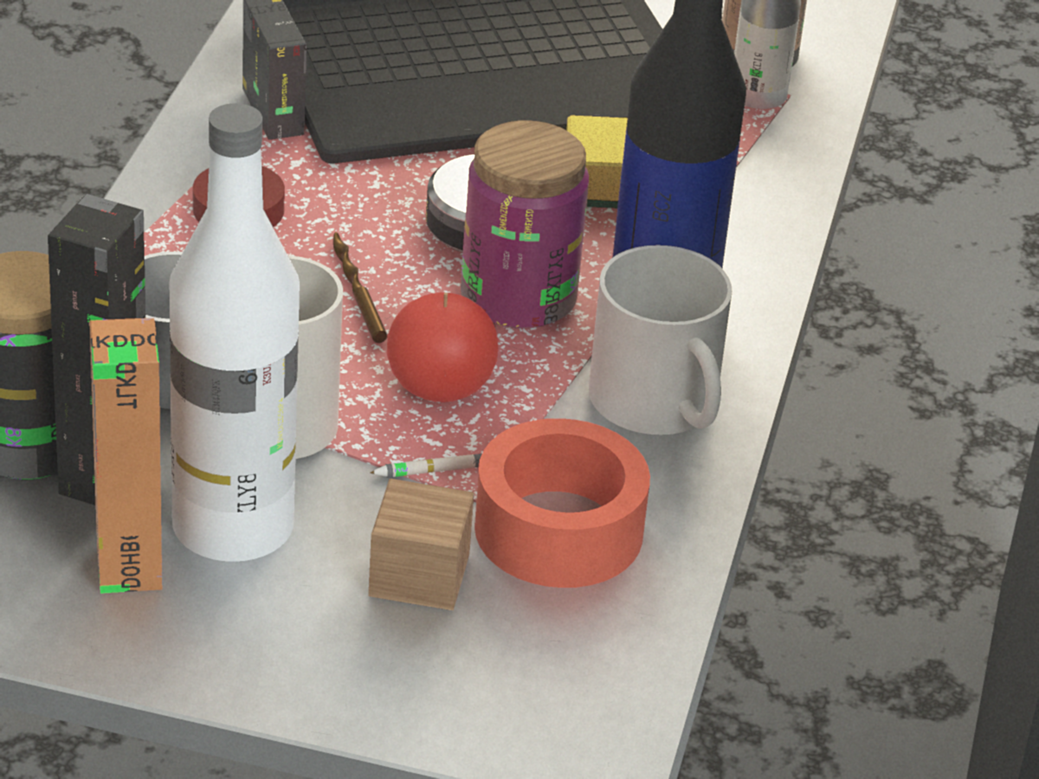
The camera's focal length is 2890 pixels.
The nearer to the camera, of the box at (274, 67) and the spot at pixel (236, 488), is the spot at pixel (236, 488).
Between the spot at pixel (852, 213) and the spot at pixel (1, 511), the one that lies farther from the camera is the spot at pixel (852, 213).
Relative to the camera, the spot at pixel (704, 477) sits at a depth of 6.2 feet.
